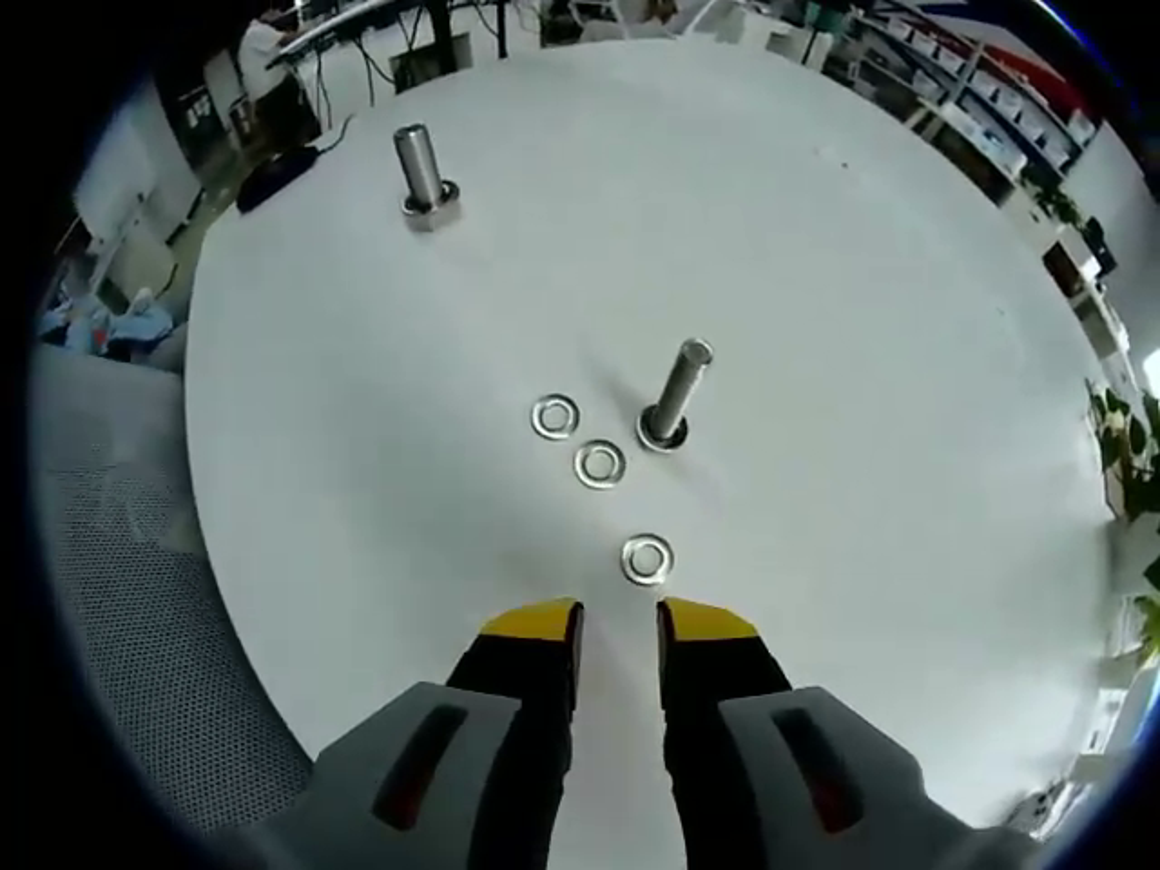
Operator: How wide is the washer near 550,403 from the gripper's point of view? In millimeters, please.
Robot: Just about 19 millimeters.
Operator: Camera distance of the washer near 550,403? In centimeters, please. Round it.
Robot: 15 centimeters or so.
